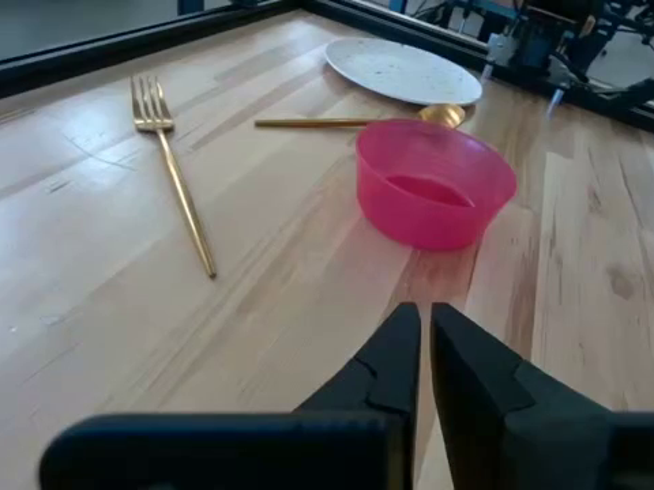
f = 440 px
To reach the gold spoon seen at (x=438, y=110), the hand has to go right.
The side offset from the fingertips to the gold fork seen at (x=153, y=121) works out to 19.9 centimetres to the left.
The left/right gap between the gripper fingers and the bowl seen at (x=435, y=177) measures 2.6 centimetres to the right.
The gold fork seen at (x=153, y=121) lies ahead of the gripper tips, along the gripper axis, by 26.1 centimetres.
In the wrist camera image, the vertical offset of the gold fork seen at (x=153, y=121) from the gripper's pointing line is 3.2 centimetres up.
